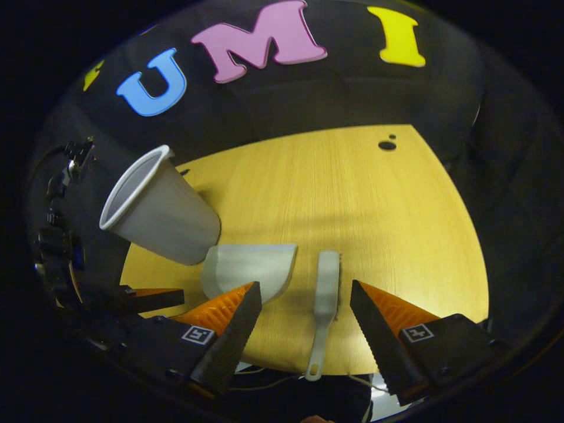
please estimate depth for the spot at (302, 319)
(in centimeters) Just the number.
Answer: 27.5
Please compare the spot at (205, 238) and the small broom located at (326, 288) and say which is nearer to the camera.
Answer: small broom located at (326, 288)
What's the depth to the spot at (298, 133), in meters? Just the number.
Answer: 0.628
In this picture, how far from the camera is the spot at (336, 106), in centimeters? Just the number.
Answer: 49.1
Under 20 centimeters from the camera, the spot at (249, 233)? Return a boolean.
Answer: False
